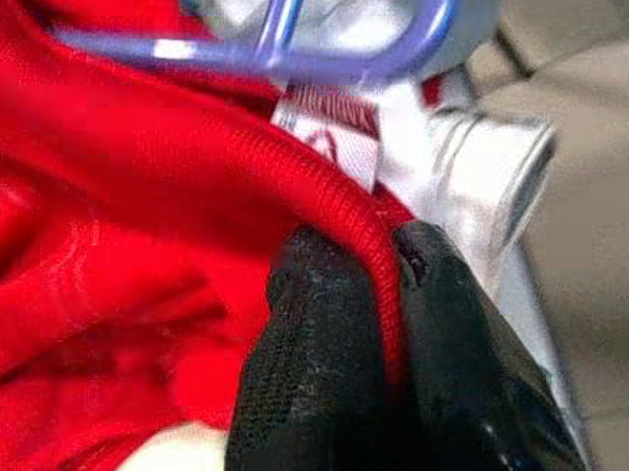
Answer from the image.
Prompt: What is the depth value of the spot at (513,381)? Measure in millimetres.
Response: 61 millimetres.

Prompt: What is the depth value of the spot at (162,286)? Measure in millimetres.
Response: 152 millimetres.

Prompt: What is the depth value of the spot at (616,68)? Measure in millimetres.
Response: 903 millimetres.

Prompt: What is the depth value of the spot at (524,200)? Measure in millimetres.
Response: 203 millimetres.

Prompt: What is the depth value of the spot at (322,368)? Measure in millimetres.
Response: 62 millimetres.

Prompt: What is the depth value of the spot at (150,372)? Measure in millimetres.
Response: 207 millimetres.

